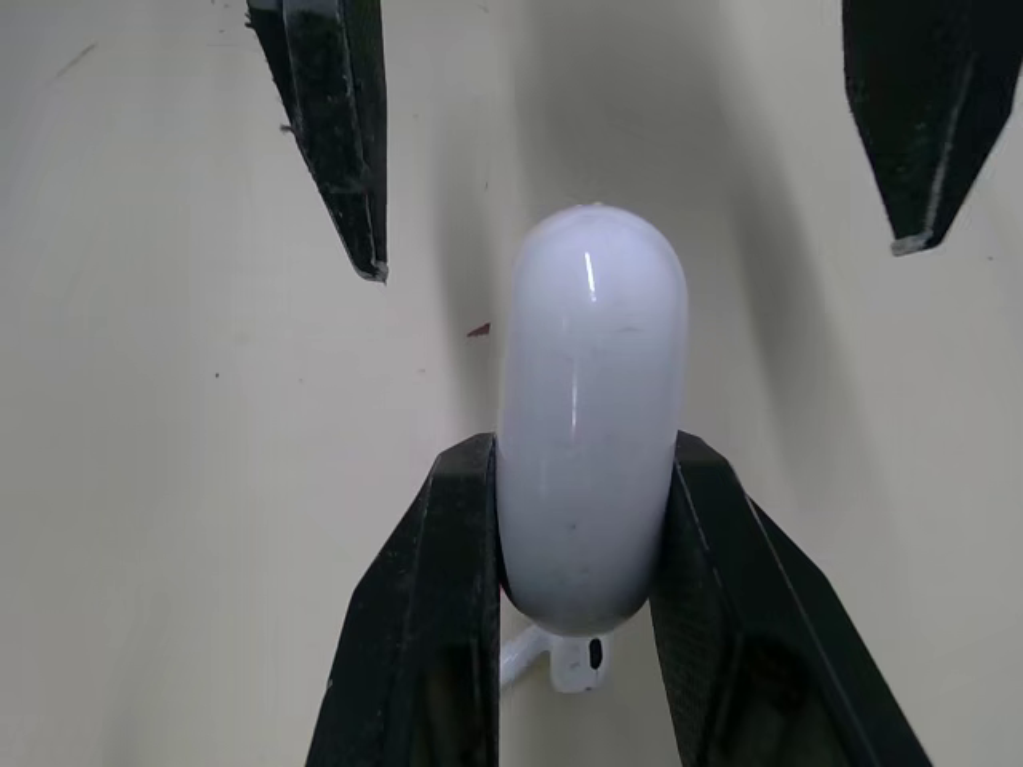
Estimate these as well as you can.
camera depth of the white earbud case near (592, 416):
2.6 inches.
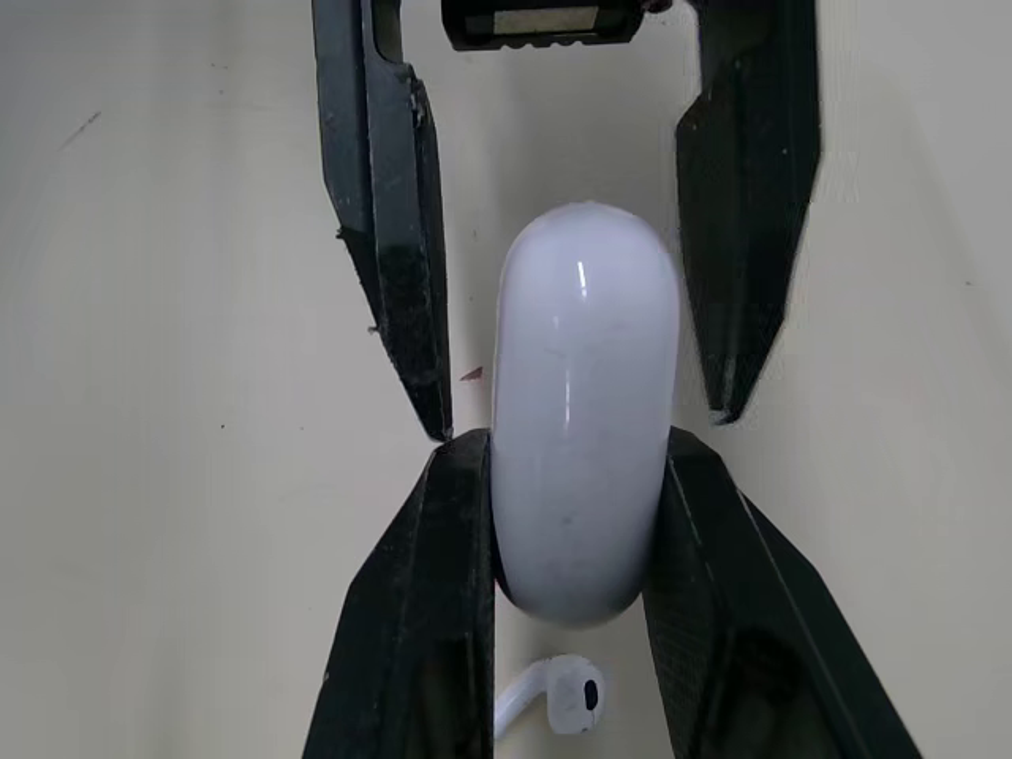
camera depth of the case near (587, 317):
2.7 inches.
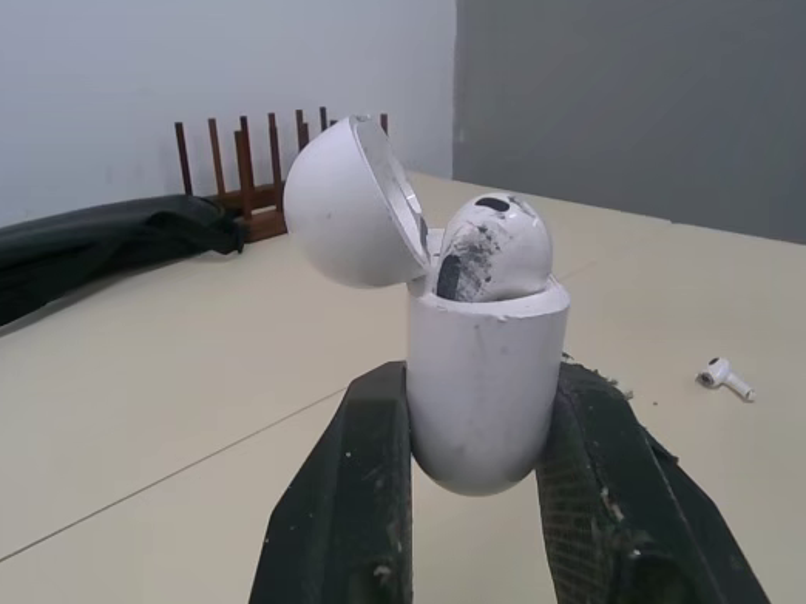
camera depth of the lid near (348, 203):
2.7 inches.
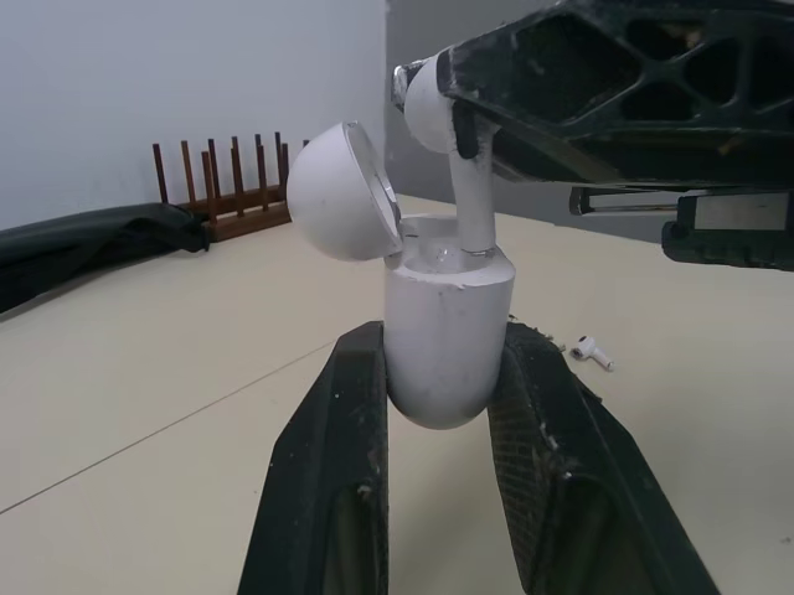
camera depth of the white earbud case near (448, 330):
2.9 inches.
